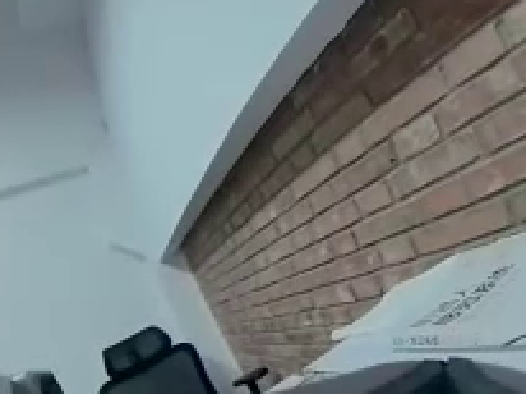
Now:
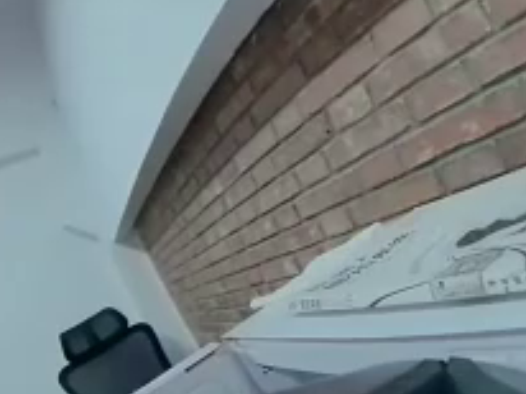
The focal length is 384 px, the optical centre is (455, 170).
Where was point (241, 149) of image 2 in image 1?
[298, 176]
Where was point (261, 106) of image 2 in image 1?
[322, 133]
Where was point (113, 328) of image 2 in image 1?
[156, 347]
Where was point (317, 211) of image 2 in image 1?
[377, 238]
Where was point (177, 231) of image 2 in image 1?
[226, 254]
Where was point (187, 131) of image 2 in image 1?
[242, 157]
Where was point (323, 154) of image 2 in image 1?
[385, 182]
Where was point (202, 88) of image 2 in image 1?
[263, 115]
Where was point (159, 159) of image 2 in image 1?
[213, 184]
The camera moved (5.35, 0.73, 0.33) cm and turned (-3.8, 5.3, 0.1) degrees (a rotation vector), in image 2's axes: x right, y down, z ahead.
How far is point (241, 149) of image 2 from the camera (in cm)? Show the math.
In image 1: (298, 176)
Lens distortion: too large to triangulate
Depth ~ 89.3 cm
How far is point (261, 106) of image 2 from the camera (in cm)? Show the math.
In image 1: (322, 133)
Lens distortion: too large to triangulate
Depth ~ 79.0 cm
